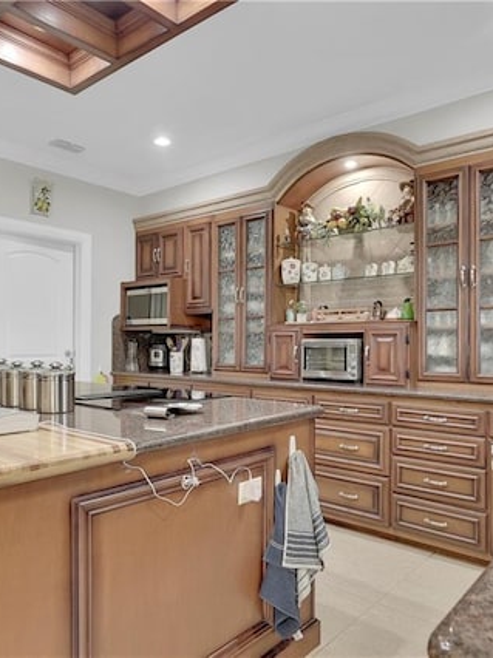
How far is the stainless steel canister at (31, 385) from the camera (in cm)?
181.8
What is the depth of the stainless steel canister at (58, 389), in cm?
178.0
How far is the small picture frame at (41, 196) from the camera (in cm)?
452.3
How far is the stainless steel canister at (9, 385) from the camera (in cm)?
187.5
